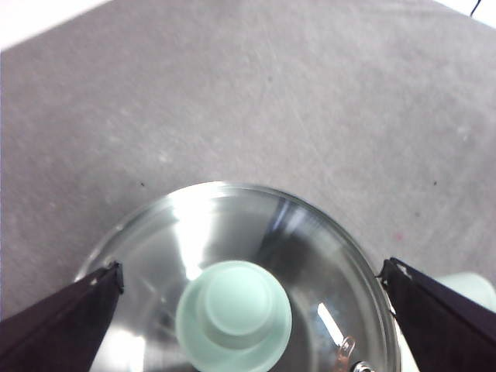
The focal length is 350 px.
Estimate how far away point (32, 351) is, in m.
0.080
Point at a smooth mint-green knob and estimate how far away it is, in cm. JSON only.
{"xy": [233, 319], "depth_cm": 13.2}
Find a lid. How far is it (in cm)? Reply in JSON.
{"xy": [204, 225], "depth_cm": 19.1}
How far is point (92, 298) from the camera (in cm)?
10.2
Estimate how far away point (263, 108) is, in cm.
44.4
